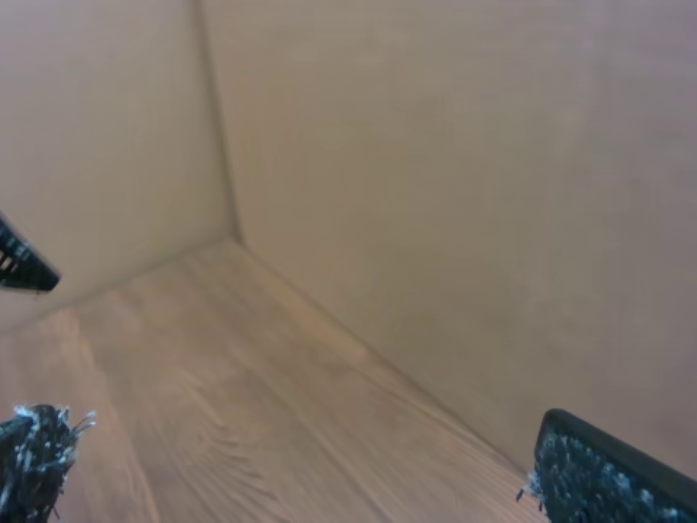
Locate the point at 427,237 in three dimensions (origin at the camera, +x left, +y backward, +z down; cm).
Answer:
(-9.3, -57.3, -2.9)

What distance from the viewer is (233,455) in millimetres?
625

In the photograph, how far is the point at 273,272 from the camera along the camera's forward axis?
0.982 m

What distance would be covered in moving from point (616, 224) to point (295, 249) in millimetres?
576

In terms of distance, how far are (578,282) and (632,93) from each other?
0.165 metres

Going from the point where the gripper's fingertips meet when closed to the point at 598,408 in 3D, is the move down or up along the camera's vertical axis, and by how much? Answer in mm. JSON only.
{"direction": "down", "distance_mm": 108}

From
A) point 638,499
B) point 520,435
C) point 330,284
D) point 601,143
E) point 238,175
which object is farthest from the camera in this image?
point 238,175

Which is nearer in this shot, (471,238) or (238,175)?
(471,238)

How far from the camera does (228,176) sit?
1.022m

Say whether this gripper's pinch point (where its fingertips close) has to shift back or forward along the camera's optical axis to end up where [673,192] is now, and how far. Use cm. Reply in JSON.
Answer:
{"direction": "forward", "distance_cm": 25.4}

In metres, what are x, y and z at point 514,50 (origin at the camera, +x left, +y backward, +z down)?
(-0.136, -0.396, -0.174)

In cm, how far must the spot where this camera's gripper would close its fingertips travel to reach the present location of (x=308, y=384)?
65.1

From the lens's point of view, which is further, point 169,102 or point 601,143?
point 169,102

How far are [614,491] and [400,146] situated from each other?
50.1cm

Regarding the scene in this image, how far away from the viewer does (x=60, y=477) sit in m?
0.086

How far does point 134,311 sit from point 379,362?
490 millimetres

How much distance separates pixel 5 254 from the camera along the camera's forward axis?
0.226 meters

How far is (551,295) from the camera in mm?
466

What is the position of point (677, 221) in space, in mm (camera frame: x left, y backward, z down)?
(-234, -355, -29)

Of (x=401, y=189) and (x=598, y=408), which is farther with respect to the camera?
(x=401, y=189)

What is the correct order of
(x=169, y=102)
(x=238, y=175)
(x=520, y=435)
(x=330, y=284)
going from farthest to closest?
1. (x=238, y=175)
2. (x=169, y=102)
3. (x=330, y=284)
4. (x=520, y=435)

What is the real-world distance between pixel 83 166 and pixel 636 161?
2.777 feet

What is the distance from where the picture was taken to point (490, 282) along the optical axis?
52.2 cm

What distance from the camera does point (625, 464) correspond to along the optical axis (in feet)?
0.246

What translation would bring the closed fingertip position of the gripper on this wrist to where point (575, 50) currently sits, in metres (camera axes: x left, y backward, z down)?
(-0.175, -0.265, -0.191)

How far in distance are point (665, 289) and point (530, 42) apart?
0.219m

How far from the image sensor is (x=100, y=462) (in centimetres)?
61.8
